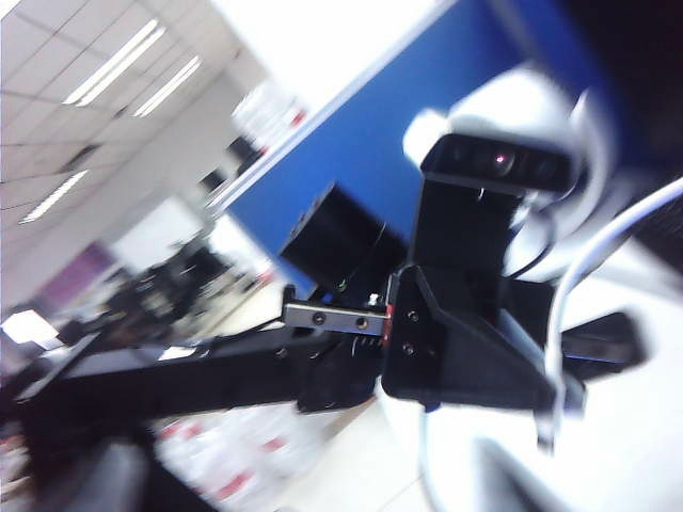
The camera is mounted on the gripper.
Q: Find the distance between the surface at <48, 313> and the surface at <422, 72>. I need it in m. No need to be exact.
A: 5.9 m.
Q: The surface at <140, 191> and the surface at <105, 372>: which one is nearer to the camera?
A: The surface at <105, 372>.
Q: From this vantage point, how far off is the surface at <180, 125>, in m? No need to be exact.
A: 5.7 m.
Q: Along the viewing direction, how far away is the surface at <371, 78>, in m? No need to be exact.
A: 0.8 m.
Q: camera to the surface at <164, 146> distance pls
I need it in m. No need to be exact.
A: 5.7 m.
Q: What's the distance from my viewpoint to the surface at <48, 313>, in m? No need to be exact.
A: 5.5 m.
